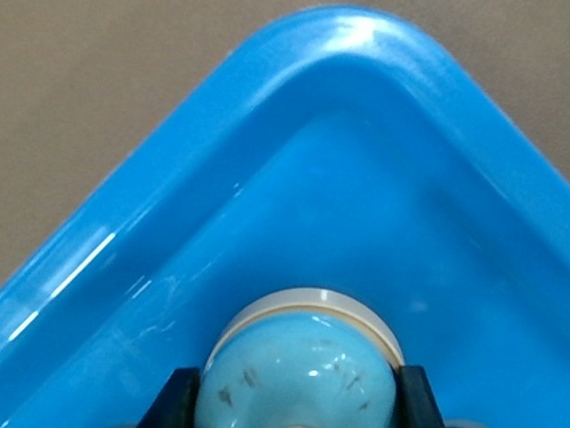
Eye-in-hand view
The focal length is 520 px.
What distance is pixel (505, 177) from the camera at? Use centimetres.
Pixel (505, 177) sits about 12.7 centimetres away.
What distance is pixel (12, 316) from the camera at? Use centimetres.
Pixel (12, 316) sits about 14.0 centimetres away.
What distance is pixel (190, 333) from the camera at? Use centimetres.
Pixel (190, 333) sits about 17.0 centimetres away.
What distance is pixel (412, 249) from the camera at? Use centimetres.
Pixel (412, 249) sits about 16.0 centimetres away.
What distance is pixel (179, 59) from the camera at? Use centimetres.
Pixel (179, 59) sits about 16.3 centimetres away.
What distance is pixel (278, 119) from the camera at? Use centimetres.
Pixel (278, 119) sits about 14.4 centimetres away.
